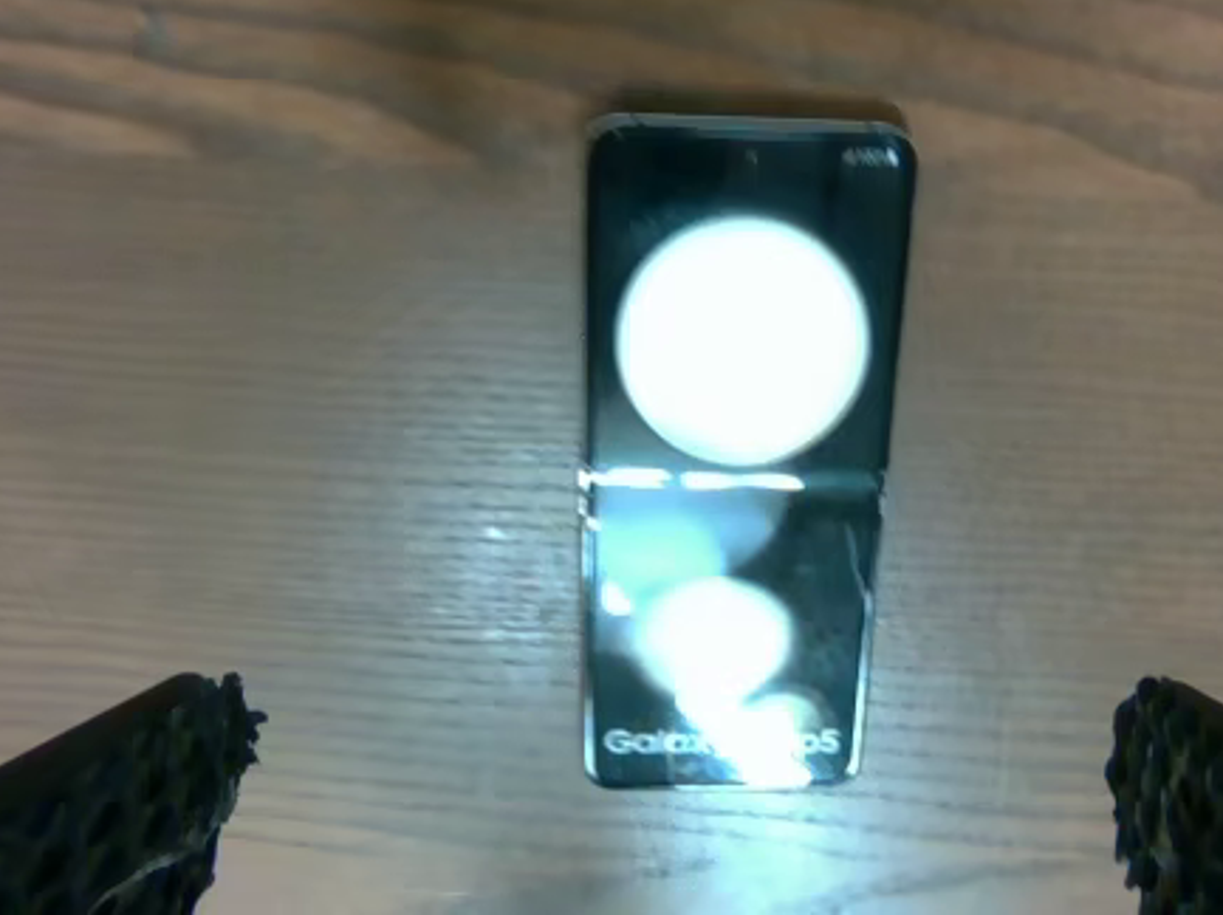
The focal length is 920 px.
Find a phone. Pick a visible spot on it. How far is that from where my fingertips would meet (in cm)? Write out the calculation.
Where the fingertips would meet: at (672, 731), depth ≈ 9.5 cm
Phone: at (747, 207), depth ≈ 19.4 cm
Forward = object depth - fingertip depth = 19.4 - 9.5 = 9.9 cm
Right of the fingertips ≈ 1.5 cm
Down from the fingertips ≈ -7.6 cm
Total distance = √(forward² + right² + down²) = √(9.9² + 1.5² + (-7.6)²) = 12.6 cm
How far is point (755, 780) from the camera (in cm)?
23.4
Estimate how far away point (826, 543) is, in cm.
21.7
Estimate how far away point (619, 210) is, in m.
0.19
